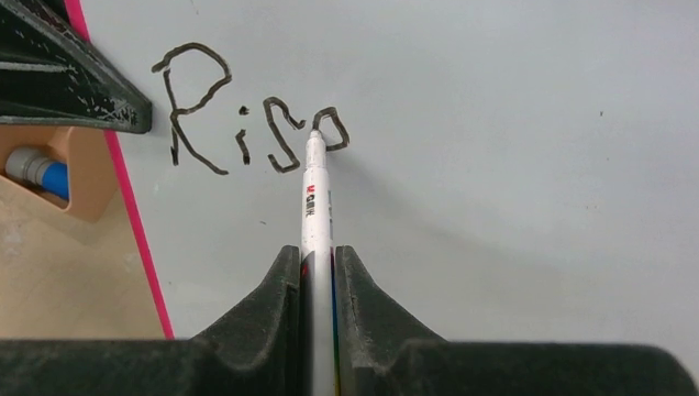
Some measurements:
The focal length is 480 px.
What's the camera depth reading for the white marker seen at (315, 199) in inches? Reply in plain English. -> The white marker seen at (315, 199) appears at a camera distance of 6.4 inches.
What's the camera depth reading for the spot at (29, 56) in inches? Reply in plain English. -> The spot at (29, 56) appears at a camera distance of 7.0 inches.
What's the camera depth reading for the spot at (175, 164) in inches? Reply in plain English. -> The spot at (175, 164) appears at a camera distance of 8.4 inches.
